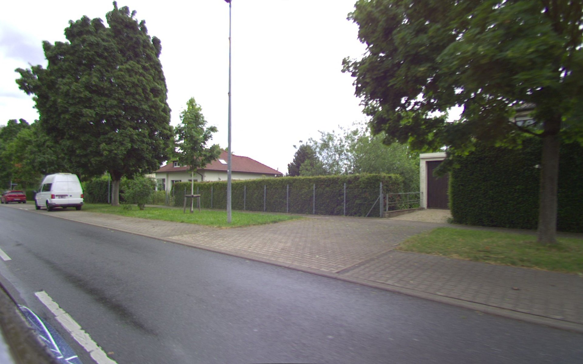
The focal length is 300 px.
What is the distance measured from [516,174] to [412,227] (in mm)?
3589

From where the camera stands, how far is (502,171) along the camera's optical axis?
387 inches

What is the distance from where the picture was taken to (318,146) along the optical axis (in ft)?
65.3

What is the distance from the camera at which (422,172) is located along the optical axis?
16711mm

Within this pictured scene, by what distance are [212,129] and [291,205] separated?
5801mm

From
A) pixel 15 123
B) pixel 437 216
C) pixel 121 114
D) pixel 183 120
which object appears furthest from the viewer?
pixel 15 123

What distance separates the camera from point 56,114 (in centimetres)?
2015

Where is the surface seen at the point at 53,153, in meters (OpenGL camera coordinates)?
(-20.32, 2.33, -26.41)

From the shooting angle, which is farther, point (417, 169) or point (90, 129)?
point (90, 129)

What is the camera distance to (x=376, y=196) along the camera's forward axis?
43.8 feet

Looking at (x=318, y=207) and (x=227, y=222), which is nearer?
(x=227, y=222)

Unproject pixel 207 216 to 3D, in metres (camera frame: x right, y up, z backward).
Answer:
(-3.69, -1.60, -14.12)

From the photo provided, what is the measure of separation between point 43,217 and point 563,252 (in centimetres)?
2097

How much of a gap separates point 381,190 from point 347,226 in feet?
10.9

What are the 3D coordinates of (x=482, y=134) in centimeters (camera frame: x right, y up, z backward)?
(401, 92, -620)

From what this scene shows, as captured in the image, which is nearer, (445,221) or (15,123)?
(445,221)

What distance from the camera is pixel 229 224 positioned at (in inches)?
439

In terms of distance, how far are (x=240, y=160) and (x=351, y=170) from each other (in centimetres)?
2547

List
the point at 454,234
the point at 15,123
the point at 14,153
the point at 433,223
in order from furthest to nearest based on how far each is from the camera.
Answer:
the point at 15,123 → the point at 14,153 → the point at 433,223 → the point at 454,234

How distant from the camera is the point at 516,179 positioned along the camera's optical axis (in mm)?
9565

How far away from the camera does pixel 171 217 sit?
1402cm

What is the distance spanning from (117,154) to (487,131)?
20749mm

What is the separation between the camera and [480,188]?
10254 mm
